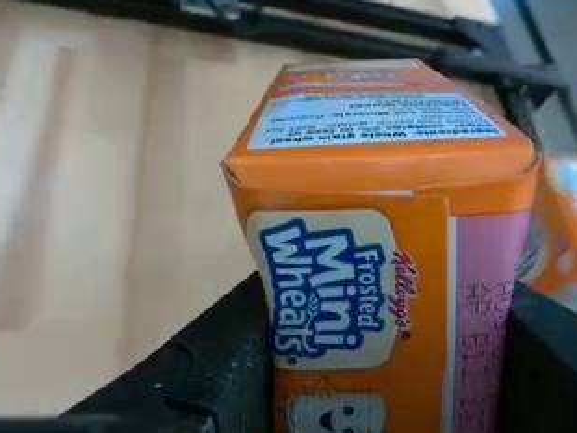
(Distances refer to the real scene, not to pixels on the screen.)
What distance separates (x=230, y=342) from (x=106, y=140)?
1.316 ft

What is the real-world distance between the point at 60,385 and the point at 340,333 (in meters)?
0.312

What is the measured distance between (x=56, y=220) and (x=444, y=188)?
14.61 inches

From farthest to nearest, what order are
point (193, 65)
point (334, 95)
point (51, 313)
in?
point (193, 65)
point (51, 313)
point (334, 95)

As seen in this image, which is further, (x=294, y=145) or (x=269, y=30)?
(x=269, y=30)

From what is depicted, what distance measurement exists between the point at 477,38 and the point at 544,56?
1737mm

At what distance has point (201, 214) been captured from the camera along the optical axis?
0.439 metres

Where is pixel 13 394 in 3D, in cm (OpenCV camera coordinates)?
(-15.0, 9.7, 34.5)

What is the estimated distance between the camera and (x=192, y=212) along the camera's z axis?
0.438 meters

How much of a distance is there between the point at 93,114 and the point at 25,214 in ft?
0.318

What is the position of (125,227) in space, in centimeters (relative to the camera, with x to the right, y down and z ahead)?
(-10.9, 0.7, 41.7)

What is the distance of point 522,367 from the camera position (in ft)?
0.262

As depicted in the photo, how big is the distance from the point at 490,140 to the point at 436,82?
0.117 ft

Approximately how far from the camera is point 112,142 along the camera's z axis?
45.0 centimetres

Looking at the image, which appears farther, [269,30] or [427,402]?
[269,30]

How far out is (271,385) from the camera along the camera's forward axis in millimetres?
88

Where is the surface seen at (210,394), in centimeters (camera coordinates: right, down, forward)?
(-0.8, 1.8, 6.4)

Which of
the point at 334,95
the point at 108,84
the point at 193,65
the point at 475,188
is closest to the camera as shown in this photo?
the point at 475,188

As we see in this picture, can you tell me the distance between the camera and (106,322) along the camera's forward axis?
380 millimetres

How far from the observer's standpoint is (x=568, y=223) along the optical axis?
30.2 centimetres

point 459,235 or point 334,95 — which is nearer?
point 459,235

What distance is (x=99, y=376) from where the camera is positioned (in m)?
0.362

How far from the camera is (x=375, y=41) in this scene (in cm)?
57.6
